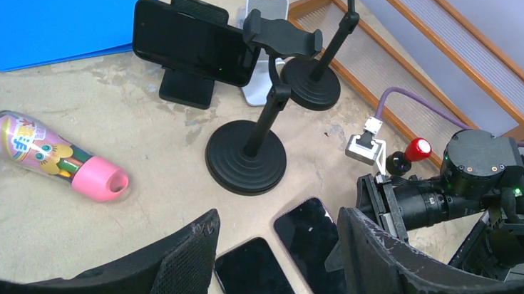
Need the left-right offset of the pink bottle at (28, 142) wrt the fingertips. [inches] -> Left: 10.1 inches
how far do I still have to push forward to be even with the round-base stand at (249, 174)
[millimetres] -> 180 millimetres
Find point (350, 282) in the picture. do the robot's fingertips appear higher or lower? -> Higher
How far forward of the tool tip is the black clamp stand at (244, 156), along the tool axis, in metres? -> 0.203 metres
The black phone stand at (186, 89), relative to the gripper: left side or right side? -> Left
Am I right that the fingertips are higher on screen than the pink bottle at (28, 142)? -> No
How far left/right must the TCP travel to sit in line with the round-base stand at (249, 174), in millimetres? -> Left: 60 millimetres
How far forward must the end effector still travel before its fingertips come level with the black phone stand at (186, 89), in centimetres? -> 28.7 centimetres
